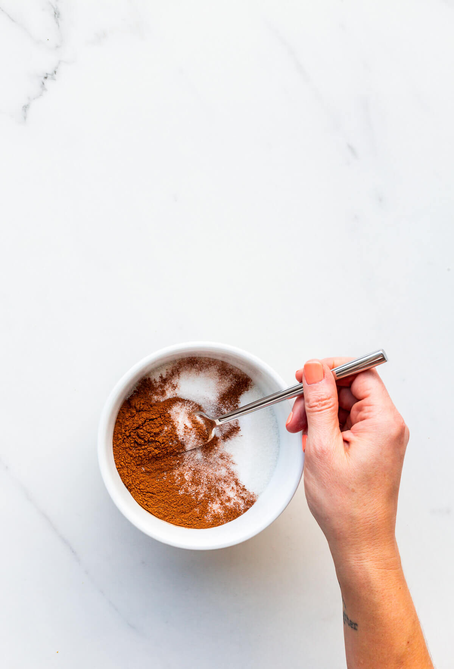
**would the white ceramic bowl near (x=264, y=500) be more than 9cm across**
Yep.

**In three-dimensional space, how far apart are the bowl rim near (x=114, y=485) and the fork handle near (x=300, y=390)? I need it in cm.**
About 15cm.

**Give your best guess for how wide the bowl rim near (x=114, y=485) is. I need it in cm.**
About 14cm.

